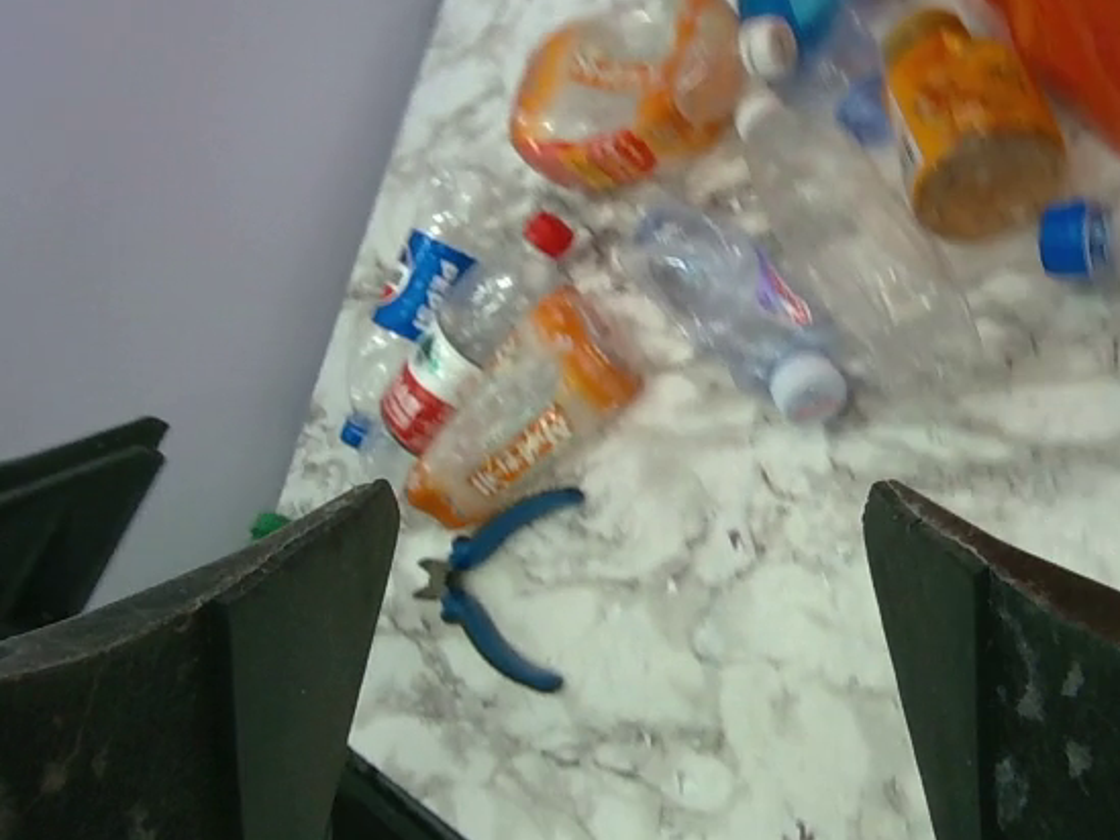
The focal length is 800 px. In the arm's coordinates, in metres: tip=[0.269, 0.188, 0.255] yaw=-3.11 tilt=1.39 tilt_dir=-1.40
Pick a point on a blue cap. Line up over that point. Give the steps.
Blue cap: at (1072, 229)
Where the gripper would land: (1016, 654)
Offset right in the image ≈ 0.067 m
Offset up in the image ≈ 0.143 m
Image right, in the arm's axes = (cos(yaw), sin(yaw)) = (cos(-3.11), sin(-3.11)) = (-1.000, -0.032)
Image up, in the arm's axes = (-sin(yaw), cos(yaw)) = (0.032, -1.000)
Move = offset right * image right + offset up * image up = 0.067 * (-1.000, -0.032) + 0.143 * (0.032, -1.000) = (-0.062, -0.145) m
Target = tip + move = (0.269, 0.188) + (-0.062, -0.145) = (0.207, 0.043) m
Length of the move = sqrt((-0.062)^2 + (-0.145)^2) = 0.158 m
Lined up already (within 0.02 m)? 0.158 >= 0.02, so no
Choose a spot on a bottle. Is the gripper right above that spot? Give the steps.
Bottle: at (696, 264)
Where the gripper would land: (1016, 654)
Offset right in the image ≈ -0.128 m
Offset up in the image ≈ 0.233 m
Image right, in the arm's axes = (cos(yaw), sin(yaw)) = (cos(-3.11), sin(-3.11)) = (-1.000, -0.032)
Image up, in the arm's axes = (-sin(yaw), cos(yaw)) = (0.032, -1.000)
Move = offset right * image right + offset up * image up = -0.128 * (-1.000, -0.032) + 0.233 * (0.032, -1.000) = (0.135, -0.229) m
Target = tip + move = (0.269, 0.188) + (0.135, -0.229) = (0.404, -0.041) m
Length of the move = sqrt(0.135^2 + (-0.229)^2) = 0.266 m
Lined up (within 0.02 m)? 0.266 >= 0.02, so no
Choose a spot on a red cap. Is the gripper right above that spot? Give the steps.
Red cap: at (545, 233)
Where the gripper would land: (1016, 654)
Offset right in the image ≈ -0.222 m
Offset up in the image ≈ 0.284 m
Image right, in the arm's axes = (cos(yaw), sin(yaw)) = (cos(-3.11), sin(-3.11)) = (-1.000, -0.032)
Image up, in the arm's axes = (-sin(yaw), cos(yaw)) = (0.032, -1.000)
Move = offset right * image right + offset up * image up = -0.222 * (-1.000, -0.032) + 0.284 * (0.032, -1.000) = (0.231, -0.277) m
Target = tip + move = (0.269, 0.188) + (0.231, -0.277) = (0.500, -0.089) m
Length of the move = sqrt(0.231^2 + (-0.277)^2) = 0.361 m
Lined up (within 0.02 m)? 0.361 >= 0.02, so no
